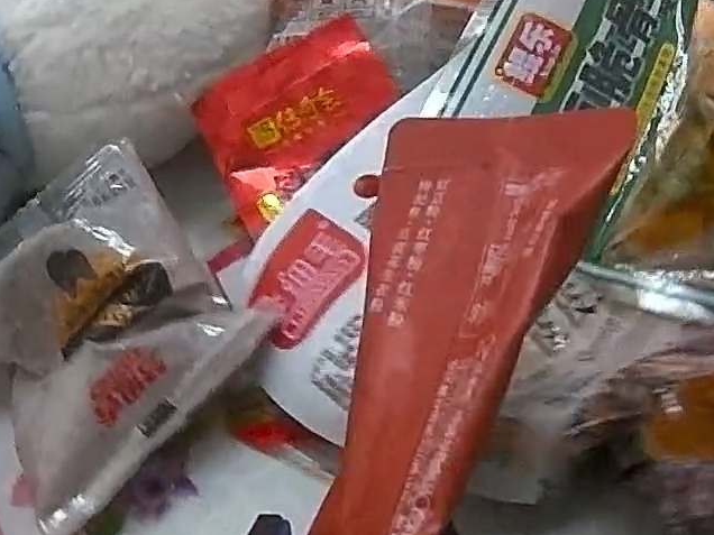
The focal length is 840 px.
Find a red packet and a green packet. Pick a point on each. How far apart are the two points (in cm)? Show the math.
Red packet: at (272, 122), depth ≈ 21.2 cm
Green packet: at (589, 26), depth ≈ 19.5 cm
Offset in the image plane ≈ 8.4 cm
Depth offset = 21.2 - 19.5 = 1.7 cm
Distance = √(offset in the image plane² + depth offset²) = √(8.4² + 1.7²) = 8.6 cm
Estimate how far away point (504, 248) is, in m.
0.13
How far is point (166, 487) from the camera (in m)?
0.19
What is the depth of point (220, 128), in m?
0.22
